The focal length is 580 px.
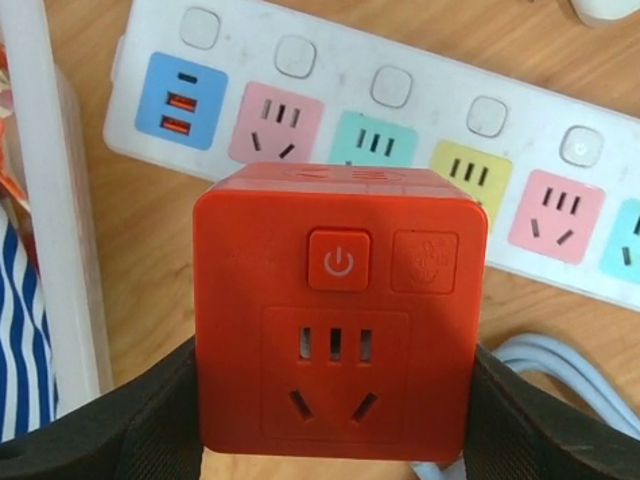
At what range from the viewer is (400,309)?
0.363 ft

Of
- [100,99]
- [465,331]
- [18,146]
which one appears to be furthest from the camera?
[100,99]

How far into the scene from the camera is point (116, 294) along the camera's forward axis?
11.63 inches

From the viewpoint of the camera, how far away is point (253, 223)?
0.11m

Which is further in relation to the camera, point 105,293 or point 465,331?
point 105,293

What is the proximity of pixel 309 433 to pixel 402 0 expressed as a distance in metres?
0.22

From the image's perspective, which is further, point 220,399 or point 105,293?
point 105,293

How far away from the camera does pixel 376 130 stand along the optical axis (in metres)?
0.25

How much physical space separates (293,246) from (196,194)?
188mm

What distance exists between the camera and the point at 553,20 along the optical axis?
0.873ft

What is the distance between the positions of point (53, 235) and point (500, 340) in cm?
20.8

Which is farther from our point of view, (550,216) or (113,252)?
(113,252)

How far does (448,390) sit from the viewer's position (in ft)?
0.38

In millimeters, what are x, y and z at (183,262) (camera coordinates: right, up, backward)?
(-67, -11, -291)

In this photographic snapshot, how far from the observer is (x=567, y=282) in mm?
250

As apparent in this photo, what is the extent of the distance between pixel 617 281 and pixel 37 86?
235 millimetres

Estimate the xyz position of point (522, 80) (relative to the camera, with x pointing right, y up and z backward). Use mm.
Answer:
(94, 74, -270)

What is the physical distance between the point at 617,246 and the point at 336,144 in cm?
12.9

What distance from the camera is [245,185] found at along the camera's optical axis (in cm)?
11.2

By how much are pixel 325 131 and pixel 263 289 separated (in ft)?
0.49

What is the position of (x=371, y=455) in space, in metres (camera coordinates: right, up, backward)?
(0.011, -0.045, -0.119)

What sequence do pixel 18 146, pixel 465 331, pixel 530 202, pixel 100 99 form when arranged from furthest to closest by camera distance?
1. pixel 100 99
2. pixel 530 202
3. pixel 18 146
4. pixel 465 331

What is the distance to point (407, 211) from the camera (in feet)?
0.35
